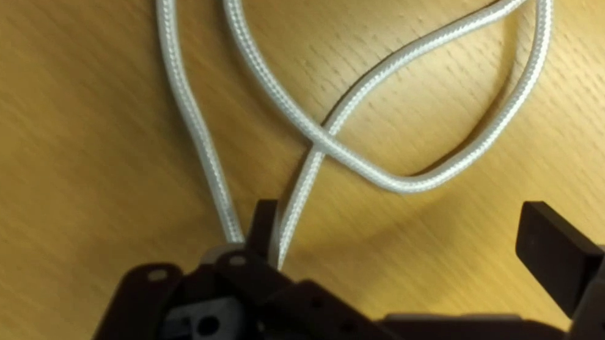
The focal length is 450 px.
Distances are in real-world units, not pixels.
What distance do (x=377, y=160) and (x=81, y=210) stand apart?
0.371ft

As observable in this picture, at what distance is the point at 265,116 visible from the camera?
171 mm

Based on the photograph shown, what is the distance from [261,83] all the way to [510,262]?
0.135 metres

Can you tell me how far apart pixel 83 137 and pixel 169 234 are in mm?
47

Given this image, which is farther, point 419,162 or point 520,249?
point 419,162

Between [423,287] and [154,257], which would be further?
[423,287]

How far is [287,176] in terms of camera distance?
176 millimetres

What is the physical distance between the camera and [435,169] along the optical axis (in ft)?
0.604

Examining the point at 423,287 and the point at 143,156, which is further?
the point at 423,287

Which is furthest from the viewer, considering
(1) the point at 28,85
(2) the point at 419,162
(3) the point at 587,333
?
(2) the point at 419,162

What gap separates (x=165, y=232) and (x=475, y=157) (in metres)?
0.127

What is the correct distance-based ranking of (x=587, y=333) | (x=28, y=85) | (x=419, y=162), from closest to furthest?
(x=587, y=333)
(x=28, y=85)
(x=419, y=162)

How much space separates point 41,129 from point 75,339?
0.257ft

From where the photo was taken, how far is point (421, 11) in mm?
174

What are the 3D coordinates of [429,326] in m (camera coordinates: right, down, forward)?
(0.027, 0.033, 0.094)

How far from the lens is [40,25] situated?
153 mm

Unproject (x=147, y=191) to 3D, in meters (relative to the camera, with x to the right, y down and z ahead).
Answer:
(-0.057, 0.008, 0.168)

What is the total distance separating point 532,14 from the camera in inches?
7.21

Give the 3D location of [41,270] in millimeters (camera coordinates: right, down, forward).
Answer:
(-93, 36, 165)

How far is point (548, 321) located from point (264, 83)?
0.555ft

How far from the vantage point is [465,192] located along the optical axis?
19.0cm

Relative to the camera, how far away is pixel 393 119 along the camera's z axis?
7.08 inches

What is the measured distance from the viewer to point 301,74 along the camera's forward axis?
0.560 ft
